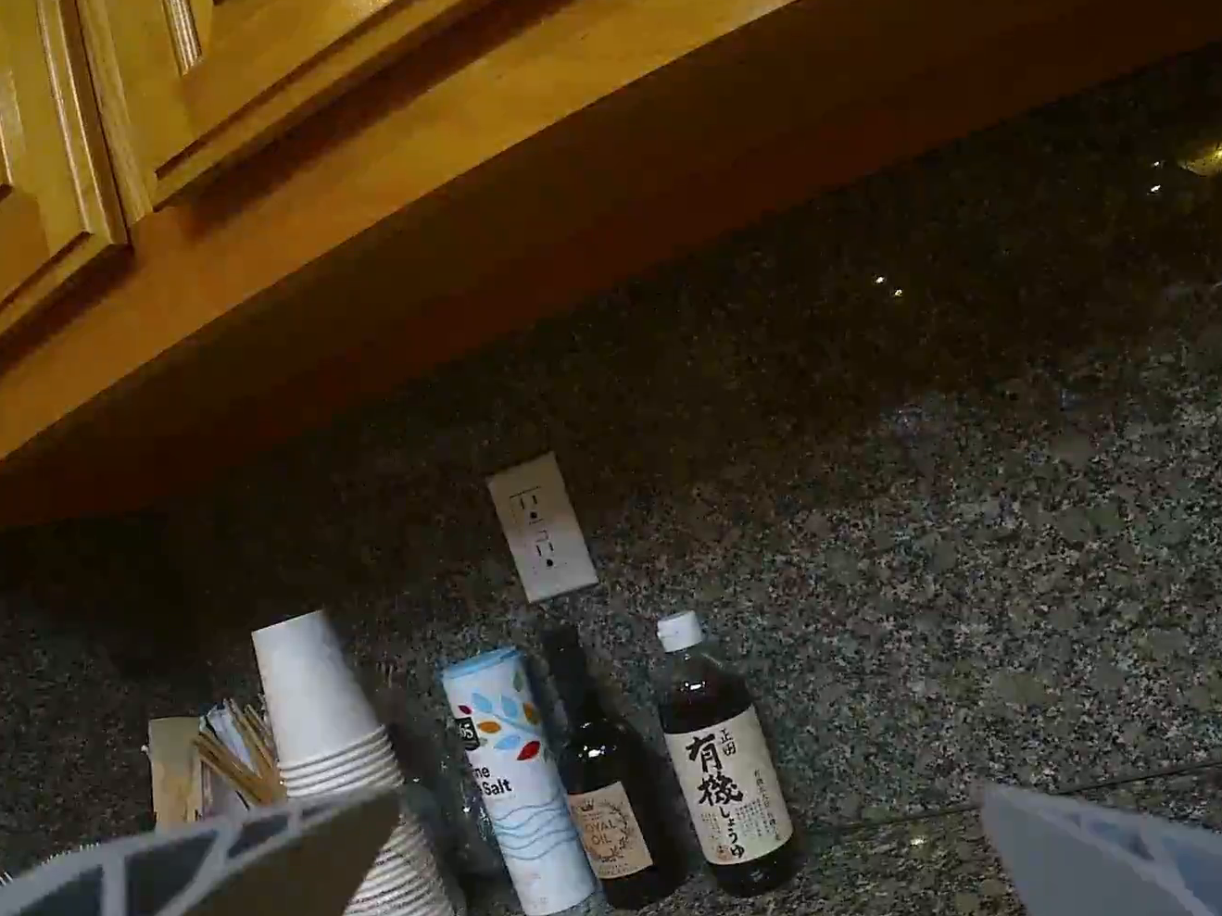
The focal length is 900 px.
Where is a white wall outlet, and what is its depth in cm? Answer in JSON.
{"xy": [535, 513], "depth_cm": 73.6}
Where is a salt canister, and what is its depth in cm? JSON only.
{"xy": [502, 730], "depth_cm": 70.1}
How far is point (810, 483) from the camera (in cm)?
65.2
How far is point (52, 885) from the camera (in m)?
0.070
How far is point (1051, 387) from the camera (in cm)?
58.4
